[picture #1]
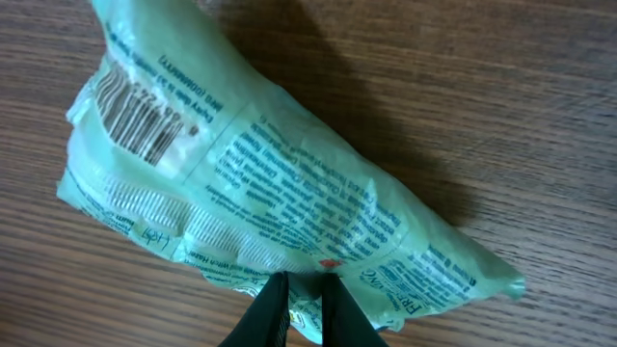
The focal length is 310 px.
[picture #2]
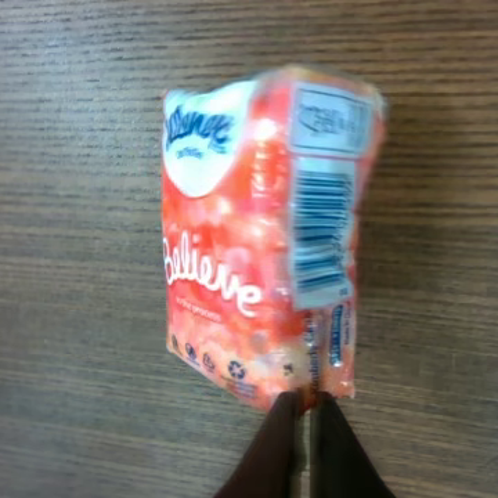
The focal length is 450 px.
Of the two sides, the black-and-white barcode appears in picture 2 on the right.
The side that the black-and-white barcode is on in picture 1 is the left.
